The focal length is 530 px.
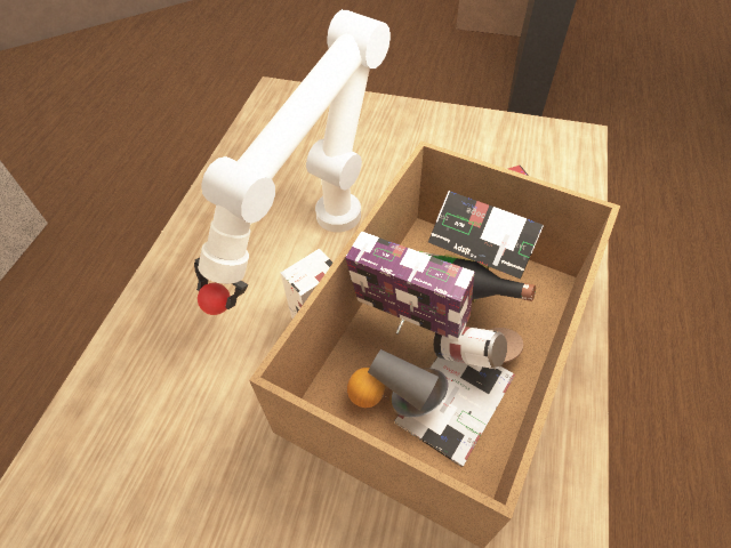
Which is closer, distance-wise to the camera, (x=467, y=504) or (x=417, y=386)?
(x=467, y=504)

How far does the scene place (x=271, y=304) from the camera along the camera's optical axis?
1113 millimetres

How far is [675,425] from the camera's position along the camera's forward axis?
5.536 feet

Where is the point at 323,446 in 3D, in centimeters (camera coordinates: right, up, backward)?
(-6.7, -27.8, -84.7)

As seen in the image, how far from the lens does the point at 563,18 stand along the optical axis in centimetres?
203.1

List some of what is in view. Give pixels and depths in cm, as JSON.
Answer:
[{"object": "cup", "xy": [403, 378], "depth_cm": 89.2}, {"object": "book", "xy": [460, 409], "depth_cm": 95.5}, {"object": "box", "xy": [486, 234], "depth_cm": 95.4}]

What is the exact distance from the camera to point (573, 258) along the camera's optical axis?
1.097 meters

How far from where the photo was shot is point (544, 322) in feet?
3.512

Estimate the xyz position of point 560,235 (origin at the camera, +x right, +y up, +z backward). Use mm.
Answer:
(396, 78, -1070)

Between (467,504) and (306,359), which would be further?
(306,359)

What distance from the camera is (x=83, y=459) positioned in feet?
3.044

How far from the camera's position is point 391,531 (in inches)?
33.45

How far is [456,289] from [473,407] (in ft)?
0.846

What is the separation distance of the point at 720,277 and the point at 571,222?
138.6 centimetres

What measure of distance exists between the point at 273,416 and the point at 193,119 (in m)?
2.191

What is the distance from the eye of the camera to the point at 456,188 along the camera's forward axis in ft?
3.657

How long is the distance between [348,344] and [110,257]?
1.500m

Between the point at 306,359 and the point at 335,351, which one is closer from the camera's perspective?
the point at 306,359
